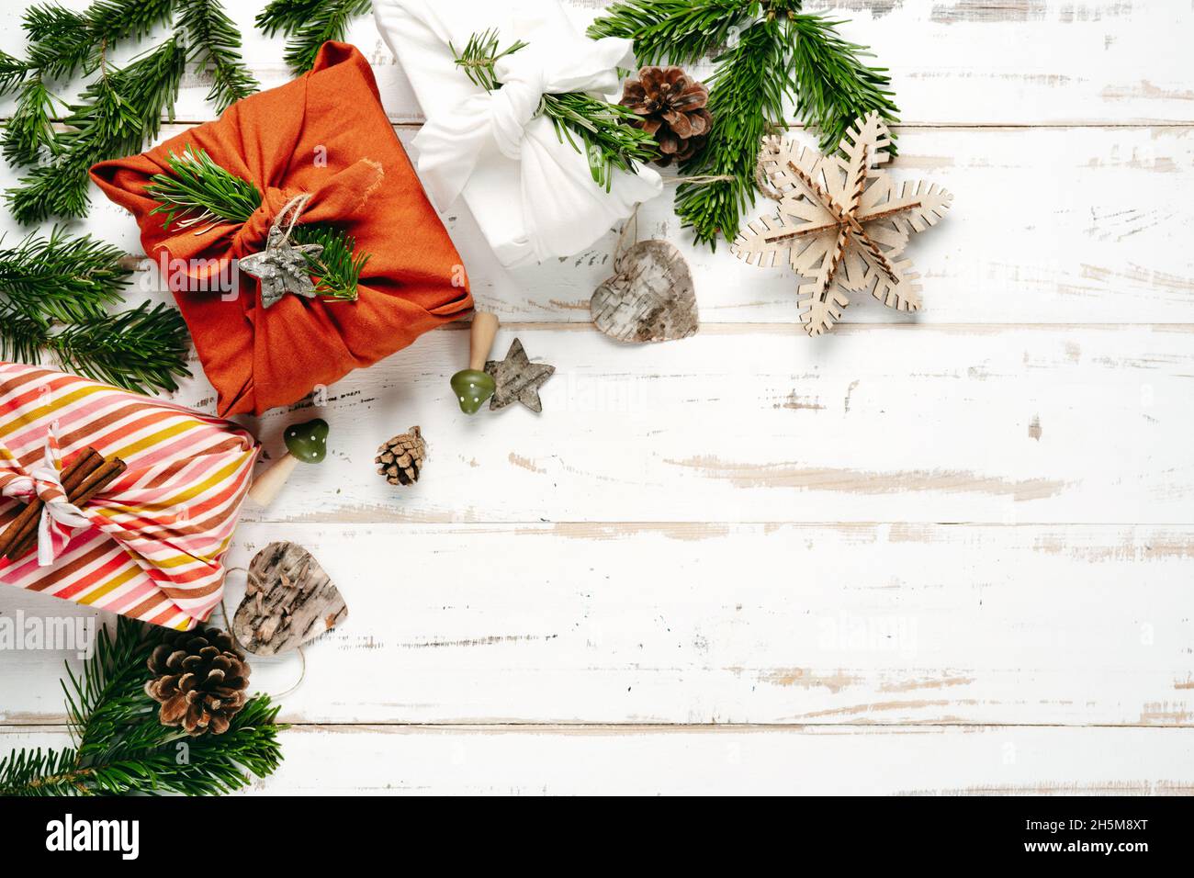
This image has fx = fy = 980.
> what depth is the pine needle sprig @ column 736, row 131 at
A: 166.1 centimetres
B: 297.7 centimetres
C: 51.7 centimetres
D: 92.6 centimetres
C
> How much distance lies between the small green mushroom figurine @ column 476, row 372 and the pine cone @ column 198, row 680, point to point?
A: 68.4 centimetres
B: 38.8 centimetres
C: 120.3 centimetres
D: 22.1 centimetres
D
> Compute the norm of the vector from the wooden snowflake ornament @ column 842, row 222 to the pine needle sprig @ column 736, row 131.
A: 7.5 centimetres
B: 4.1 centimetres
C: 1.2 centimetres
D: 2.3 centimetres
A
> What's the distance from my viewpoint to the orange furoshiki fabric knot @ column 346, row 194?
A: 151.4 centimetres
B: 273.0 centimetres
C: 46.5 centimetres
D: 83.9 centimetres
C
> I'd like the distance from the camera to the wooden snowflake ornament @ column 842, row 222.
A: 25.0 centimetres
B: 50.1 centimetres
B
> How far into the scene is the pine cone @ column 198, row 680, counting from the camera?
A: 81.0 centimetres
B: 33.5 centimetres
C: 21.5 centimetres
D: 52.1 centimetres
D
